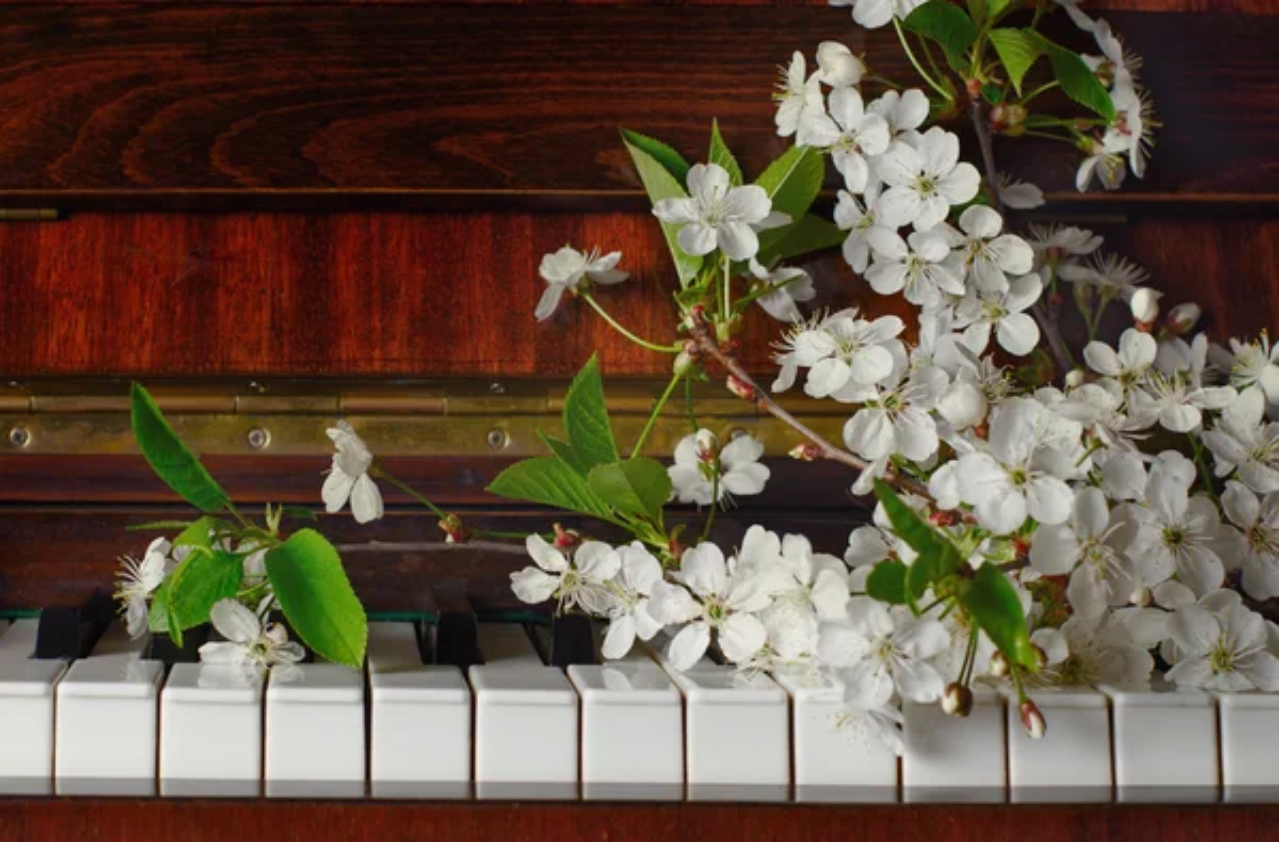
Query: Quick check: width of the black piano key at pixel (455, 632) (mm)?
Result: 9 millimeters
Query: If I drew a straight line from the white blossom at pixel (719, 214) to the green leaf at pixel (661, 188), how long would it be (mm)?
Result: 26 millimeters
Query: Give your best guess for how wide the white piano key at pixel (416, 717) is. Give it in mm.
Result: 23 millimeters
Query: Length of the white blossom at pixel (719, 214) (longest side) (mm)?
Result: 32 millimeters
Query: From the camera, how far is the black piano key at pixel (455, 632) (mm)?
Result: 565 millimeters
